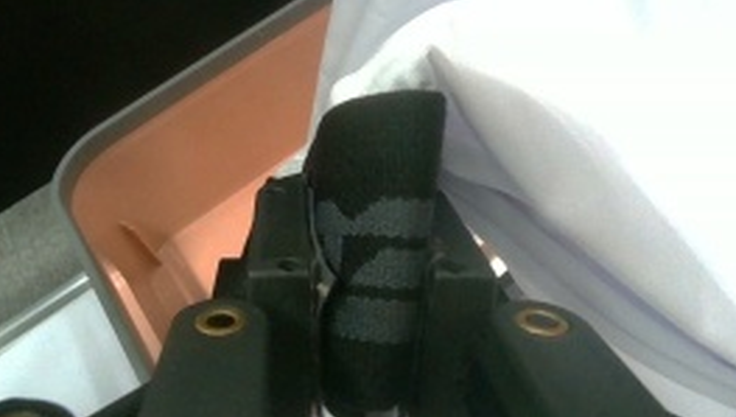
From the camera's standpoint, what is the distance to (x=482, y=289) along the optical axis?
7.7cm

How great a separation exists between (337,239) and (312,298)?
0.037 ft

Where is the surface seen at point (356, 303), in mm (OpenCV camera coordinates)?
(-2, 13, 82)

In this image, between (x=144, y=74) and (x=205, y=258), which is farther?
(x=144, y=74)

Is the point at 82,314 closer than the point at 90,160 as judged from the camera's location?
No

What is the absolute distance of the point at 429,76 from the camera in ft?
0.335

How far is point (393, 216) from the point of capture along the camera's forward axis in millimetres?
83

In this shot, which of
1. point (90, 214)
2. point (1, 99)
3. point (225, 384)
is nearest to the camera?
point (225, 384)

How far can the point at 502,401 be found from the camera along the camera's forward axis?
0.228ft

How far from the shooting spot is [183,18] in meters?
0.964

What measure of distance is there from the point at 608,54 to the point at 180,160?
26.4 cm

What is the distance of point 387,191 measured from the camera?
0.083 m

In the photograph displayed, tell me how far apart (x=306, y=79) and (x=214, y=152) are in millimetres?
68

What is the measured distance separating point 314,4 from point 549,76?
0.824 ft

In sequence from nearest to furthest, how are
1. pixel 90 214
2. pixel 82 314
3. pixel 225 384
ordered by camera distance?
pixel 225 384 → pixel 90 214 → pixel 82 314

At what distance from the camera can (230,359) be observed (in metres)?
0.063

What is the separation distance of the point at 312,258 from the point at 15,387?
0.311 metres

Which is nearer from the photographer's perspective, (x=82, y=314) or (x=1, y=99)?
(x=82, y=314)

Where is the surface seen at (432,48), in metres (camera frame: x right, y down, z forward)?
(0.010, -0.026, 0.101)

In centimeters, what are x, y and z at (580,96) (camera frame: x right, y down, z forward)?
(3.2, -1.7, 9.7)

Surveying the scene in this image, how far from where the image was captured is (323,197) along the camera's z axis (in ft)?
0.286

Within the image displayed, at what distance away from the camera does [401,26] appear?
0.367 feet

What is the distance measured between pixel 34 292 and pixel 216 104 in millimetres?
1042
